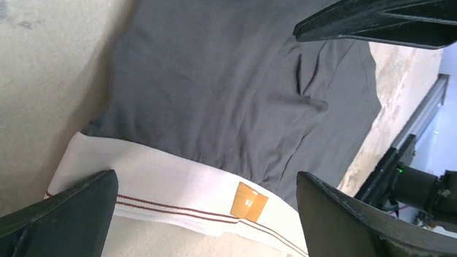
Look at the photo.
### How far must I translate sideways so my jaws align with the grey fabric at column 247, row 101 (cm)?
2.5 cm to the right

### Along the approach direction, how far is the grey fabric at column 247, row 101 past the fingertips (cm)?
7.3 cm

